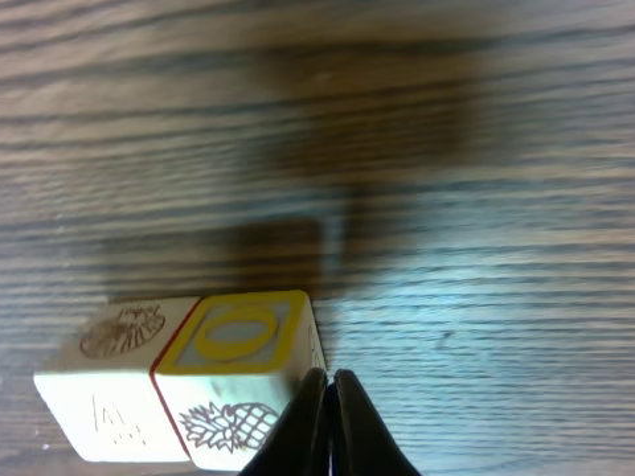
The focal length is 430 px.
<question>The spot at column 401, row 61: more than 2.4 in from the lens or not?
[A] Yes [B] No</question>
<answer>[A] Yes</answer>
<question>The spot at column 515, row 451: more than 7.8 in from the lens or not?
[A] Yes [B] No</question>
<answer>[B] No</answer>
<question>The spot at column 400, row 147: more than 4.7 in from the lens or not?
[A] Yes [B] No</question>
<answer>[B] No</answer>
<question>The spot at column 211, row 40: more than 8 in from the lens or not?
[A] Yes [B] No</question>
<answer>[B] No</answer>
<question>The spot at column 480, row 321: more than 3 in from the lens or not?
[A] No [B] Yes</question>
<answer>[B] Yes</answer>
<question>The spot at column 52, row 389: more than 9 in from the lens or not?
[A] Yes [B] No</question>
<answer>[B] No</answer>
